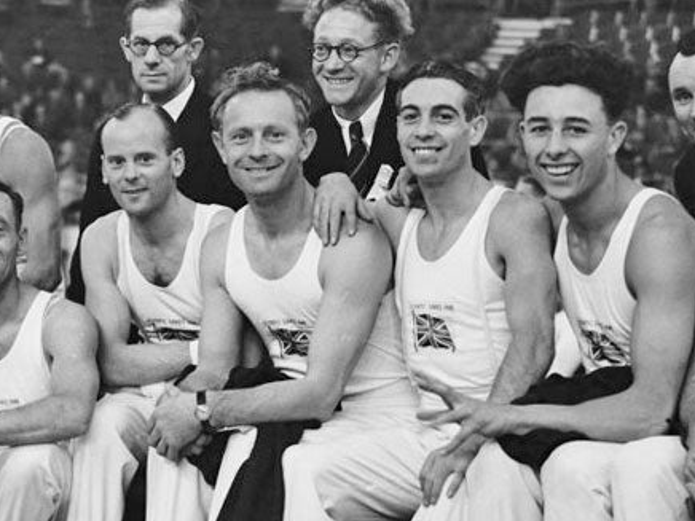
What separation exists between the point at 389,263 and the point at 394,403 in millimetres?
349

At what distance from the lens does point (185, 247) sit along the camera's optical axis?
4.87 meters

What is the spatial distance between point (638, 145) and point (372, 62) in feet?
48.8

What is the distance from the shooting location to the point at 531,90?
4.20 m

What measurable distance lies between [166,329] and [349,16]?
37.1 inches

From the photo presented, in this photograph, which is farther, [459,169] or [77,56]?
[77,56]

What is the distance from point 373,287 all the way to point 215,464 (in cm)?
56

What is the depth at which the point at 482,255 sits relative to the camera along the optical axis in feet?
14.1

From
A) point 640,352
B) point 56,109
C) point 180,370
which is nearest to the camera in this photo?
point 640,352

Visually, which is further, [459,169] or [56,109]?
[56,109]

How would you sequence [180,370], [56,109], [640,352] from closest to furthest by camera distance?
1. [640,352]
2. [180,370]
3. [56,109]

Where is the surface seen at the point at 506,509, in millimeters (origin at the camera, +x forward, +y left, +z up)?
(4019, -335, -527)

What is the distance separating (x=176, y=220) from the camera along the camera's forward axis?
16.0 feet

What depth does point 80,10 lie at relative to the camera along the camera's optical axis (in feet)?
81.5

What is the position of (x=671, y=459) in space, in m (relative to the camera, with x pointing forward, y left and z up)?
(3.83, -0.65, -0.40)

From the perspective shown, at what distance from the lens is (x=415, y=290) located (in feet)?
14.4

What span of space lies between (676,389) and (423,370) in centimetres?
69

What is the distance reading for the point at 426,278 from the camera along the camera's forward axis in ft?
14.3

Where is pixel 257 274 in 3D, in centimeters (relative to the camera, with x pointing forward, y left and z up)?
(455, 22, -3)

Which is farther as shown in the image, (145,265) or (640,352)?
(145,265)

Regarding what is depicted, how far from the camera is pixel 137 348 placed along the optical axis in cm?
486

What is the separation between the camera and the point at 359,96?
509 cm

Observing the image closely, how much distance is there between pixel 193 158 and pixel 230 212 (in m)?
0.47
